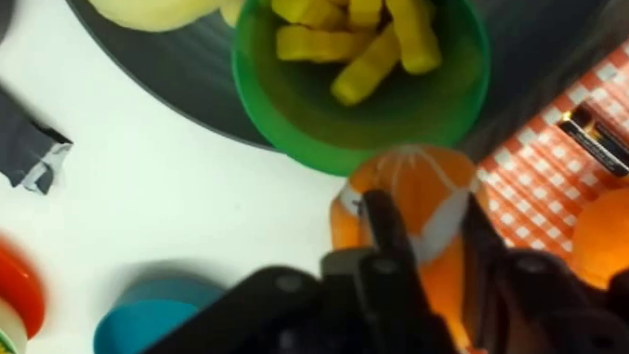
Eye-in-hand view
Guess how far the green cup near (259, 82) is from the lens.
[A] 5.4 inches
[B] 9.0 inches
B
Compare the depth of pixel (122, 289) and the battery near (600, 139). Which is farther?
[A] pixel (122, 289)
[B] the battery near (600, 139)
A
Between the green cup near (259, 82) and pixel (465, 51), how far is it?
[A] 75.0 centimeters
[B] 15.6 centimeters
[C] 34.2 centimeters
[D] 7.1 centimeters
D
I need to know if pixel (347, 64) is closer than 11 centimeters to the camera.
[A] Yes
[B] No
B
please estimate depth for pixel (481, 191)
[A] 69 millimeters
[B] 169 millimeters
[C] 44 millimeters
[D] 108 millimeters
B
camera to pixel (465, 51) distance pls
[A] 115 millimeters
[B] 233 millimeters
B
